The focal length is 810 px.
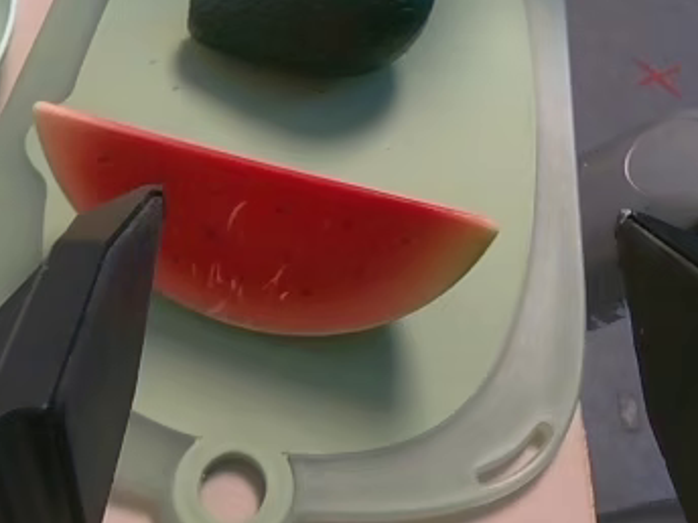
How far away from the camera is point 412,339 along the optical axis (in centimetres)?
23.6

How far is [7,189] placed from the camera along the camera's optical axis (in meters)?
0.25

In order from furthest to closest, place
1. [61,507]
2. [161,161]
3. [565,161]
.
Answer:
[565,161] → [161,161] → [61,507]

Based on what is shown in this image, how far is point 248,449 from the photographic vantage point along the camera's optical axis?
21.2 centimetres

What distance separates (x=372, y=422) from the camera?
0.22 meters

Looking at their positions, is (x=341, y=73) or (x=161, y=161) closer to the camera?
(x=161, y=161)

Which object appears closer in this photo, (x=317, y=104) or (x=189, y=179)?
(x=189, y=179)

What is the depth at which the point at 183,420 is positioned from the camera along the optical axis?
218 millimetres

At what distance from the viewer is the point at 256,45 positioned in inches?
10.71

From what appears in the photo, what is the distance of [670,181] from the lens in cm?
49.9

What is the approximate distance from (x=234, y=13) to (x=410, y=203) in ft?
0.39

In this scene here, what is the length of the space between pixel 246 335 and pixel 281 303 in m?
0.03

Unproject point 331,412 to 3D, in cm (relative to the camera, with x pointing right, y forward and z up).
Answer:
(-0.5, 22.3, -4.0)

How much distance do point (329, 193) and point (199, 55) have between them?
0.441ft

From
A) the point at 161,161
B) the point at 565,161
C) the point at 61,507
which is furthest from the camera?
the point at 565,161

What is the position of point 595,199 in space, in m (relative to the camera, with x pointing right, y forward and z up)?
(0.164, 0.542, 0.042)

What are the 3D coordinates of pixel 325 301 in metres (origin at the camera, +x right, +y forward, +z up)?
(-0.006, 0.208, -0.010)

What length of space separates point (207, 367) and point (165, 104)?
0.10m

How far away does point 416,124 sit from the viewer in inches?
11.30

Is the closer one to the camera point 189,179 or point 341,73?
point 189,179

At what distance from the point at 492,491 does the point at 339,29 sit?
0.15 m

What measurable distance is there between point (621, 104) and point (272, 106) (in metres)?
1.12

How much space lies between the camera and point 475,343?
0.780 feet
